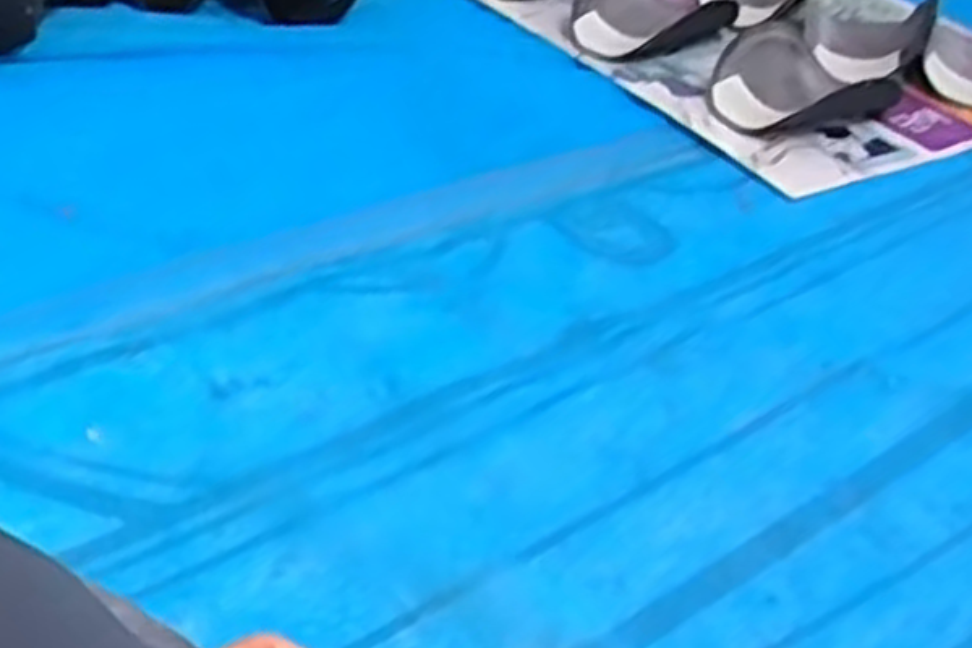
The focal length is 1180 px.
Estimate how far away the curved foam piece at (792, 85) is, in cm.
85.8
